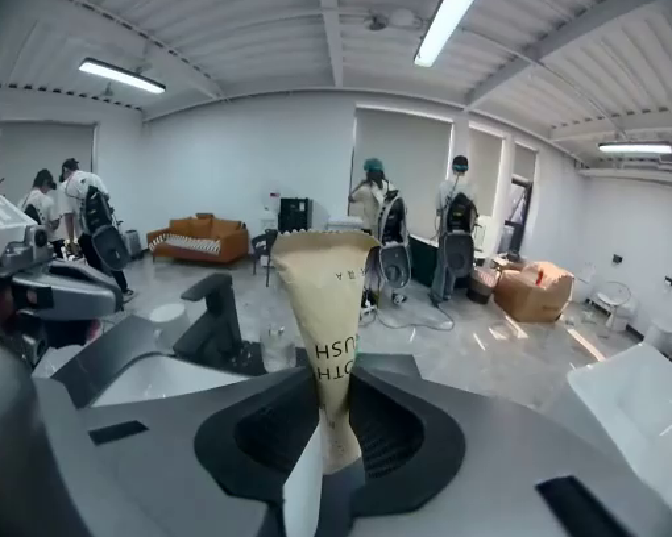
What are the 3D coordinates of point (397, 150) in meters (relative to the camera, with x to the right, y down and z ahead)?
(0.904, -1.759, 2.647)

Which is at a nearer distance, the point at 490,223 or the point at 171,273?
the point at 171,273

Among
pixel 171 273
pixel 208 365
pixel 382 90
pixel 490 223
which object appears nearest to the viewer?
pixel 208 365

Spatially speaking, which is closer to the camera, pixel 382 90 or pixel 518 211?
pixel 382 90

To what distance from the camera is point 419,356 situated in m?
1.41

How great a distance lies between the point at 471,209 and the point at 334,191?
186.0 cm

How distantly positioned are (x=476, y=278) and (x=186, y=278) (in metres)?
3.84

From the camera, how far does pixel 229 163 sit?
106.88 inches

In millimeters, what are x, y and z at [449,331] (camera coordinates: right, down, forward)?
(1096, 604, 1716)

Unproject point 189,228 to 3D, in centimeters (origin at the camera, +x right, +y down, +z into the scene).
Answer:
(-247.0, -67.7, 290.1)

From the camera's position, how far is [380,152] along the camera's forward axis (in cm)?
267.5

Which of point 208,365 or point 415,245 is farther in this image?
point 415,245

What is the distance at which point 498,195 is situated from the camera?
2.69 metres

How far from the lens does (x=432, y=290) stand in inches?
88.03

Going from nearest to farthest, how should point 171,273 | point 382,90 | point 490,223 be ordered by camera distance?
point 382,90 < point 171,273 < point 490,223

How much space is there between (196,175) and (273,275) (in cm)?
220.6

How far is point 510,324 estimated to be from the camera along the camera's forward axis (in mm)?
1770

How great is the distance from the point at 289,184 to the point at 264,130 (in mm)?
925

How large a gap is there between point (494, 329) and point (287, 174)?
329.8 cm

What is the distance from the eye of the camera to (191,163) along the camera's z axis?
2706 millimetres

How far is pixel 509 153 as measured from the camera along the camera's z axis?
2.35 metres

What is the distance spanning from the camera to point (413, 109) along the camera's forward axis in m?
2.38

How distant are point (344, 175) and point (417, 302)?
2.02m
